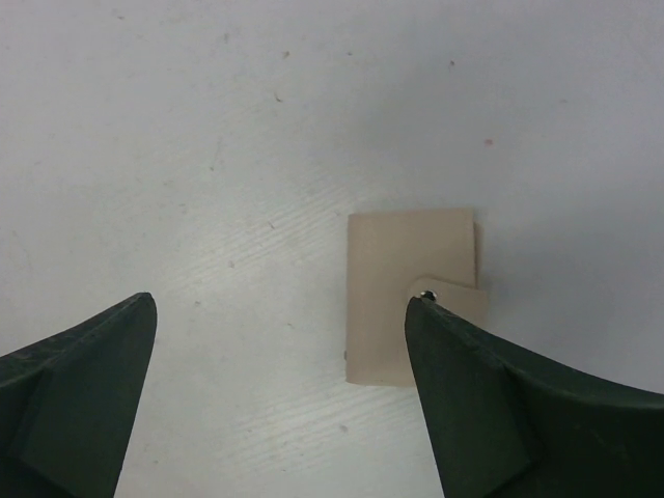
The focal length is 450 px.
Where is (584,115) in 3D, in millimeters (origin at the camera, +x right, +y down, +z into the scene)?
(146, -77, 274)

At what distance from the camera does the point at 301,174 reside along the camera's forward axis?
0.299 meters

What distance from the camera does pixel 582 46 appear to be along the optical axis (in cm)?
27.3

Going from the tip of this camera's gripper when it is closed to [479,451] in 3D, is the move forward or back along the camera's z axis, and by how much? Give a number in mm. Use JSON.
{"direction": "back", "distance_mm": 51}

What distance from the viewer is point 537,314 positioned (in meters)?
0.279

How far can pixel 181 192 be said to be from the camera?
12.26 inches

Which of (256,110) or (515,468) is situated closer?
(515,468)

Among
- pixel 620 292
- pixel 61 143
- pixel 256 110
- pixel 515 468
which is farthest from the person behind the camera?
pixel 61 143

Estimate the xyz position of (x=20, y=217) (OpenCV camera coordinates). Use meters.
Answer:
(-0.246, -0.025, 0.331)

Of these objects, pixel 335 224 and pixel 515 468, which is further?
pixel 335 224

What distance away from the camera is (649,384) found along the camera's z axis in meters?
0.271

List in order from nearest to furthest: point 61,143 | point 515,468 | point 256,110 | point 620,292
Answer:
point 515,468, point 620,292, point 256,110, point 61,143

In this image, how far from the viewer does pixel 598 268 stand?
10.80 inches

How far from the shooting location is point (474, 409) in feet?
0.325

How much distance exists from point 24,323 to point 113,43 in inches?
8.96

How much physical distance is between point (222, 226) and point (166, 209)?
45 mm

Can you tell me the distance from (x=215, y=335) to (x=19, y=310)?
16.8 cm

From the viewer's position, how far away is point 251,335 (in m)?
0.305

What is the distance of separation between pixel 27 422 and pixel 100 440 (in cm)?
3.3

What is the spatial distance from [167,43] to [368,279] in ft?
0.719

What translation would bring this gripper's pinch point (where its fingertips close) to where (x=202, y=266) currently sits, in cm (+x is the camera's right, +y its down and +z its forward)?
(-7.3, -0.6, 16.2)

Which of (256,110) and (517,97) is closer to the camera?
(517,97)

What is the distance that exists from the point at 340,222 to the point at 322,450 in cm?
15.2

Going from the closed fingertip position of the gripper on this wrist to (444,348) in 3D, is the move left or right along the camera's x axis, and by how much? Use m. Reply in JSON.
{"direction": "right", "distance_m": 0.046}

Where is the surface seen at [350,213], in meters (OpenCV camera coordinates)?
(0.011, -0.023, 0.295)

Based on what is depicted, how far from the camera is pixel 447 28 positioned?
0.931 ft

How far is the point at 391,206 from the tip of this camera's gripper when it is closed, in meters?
0.159
